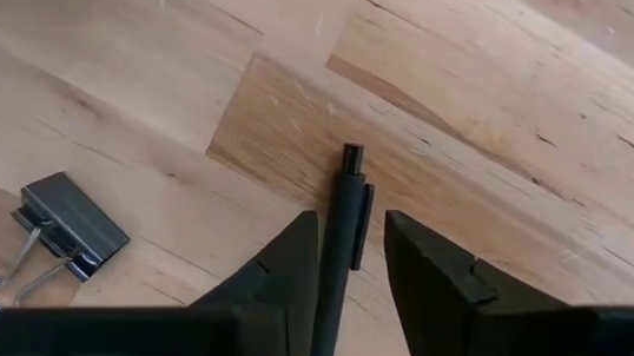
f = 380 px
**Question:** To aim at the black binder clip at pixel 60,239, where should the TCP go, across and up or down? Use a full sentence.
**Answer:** Relative to where the gripper currently aims, the black binder clip at pixel 60,239 lies 94 millimeters left and 11 millimeters down.

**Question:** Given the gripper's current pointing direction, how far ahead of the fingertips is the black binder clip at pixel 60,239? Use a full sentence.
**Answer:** The approach depth from the fingertips to the black binder clip at pixel 60,239 is about 9 millimeters.

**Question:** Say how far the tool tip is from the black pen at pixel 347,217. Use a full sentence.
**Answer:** The distance from the fingertips to the black pen at pixel 347,217 is 13 millimeters.

